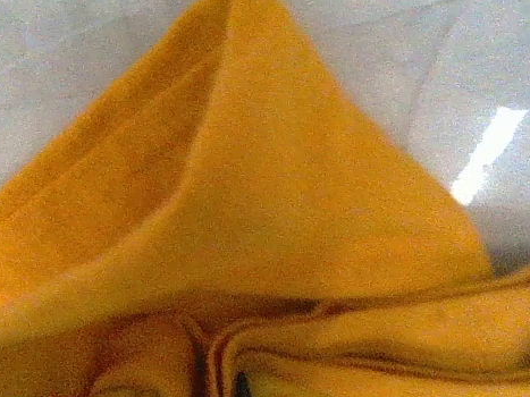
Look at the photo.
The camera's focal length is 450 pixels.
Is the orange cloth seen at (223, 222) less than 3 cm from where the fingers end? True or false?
False

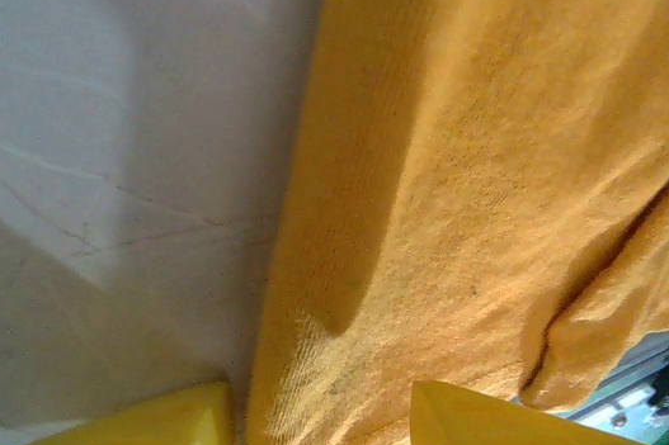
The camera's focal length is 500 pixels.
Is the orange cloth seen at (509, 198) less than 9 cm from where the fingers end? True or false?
True

